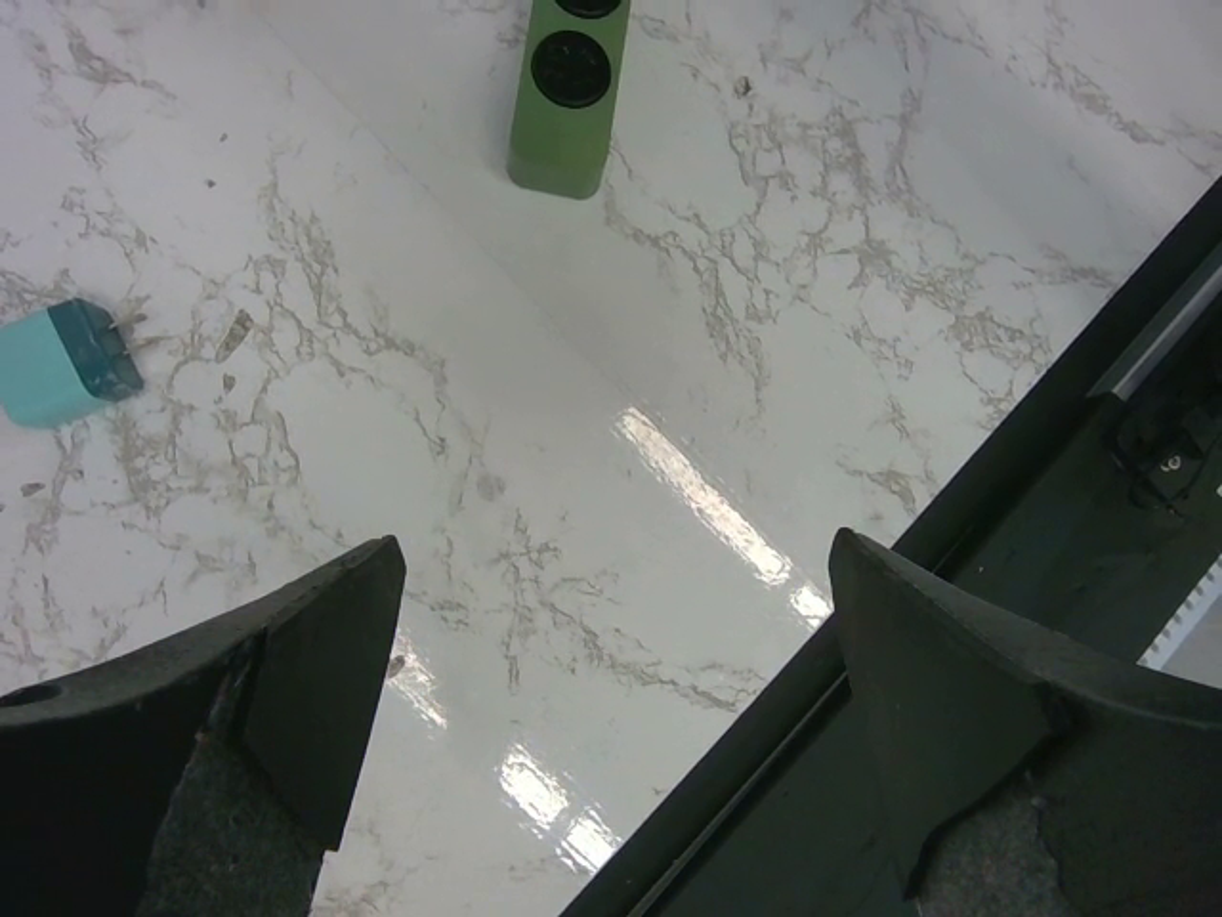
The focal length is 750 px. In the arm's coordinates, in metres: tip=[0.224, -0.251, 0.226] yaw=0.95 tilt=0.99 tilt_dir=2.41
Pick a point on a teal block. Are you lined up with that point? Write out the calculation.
Teal block: pixel (58, 363)
Going straight down, the gripper lands at: (548, 546)
Gap right in the picture ~ -0.202 m
Gap up in the picture ~ 0.076 m
Picture right, in the arm's axes = (cos(yaw), sin(yaw)) = (cos(0.95), sin(0.95)) = (0.582, 0.813)
Picture up, in the arm's axes = (-sin(yaw), cos(yaw)) = (-0.813, 0.582)
Move = gap right * picture right + gap up * picture up = -0.202 * (0.582, 0.813) + 0.076 * (-0.813, 0.582) = (-0.179, -0.120) m
Target = tip + move = (0.224, -0.251) + (-0.179, -0.120) = (0.045, -0.371) m
Distance to move = sqrt((-0.179)**2 + (-0.120)**2) = 0.216 m
Lined up (within 0.02 m)? 0.216 >= 0.02, so no
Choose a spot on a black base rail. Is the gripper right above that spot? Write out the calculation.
Black base rail: pixel (1070, 381)
Going straight down, the gripper lands at: (548, 546)
Gap right in the picture ~ 0.297 m
Gap up in the picture ~ 0.090 m
Picture right, in the arm's axes = (cos(yaw), sin(yaw)) = (cos(0.95), sin(0.95)) = (0.582, 0.813)
Picture up, in the arm's axes = (-sin(yaw), cos(yaw)) = (-0.813, 0.582)
Move = gap right * picture right + gap up * picture up = 0.297 * (0.582, 0.813) + 0.090 * (-0.813, 0.582) = (0.100, 0.294) m
Target = tip + move = (0.224, -0.251) + (0.100, 0.294) = (0.324, 0.043) m
Distance to move = sqrt(0.100**2 + 0.294**2) = 0.311 m
Lined up (within 0.02 m)? 0.311 >= 0.02, so no
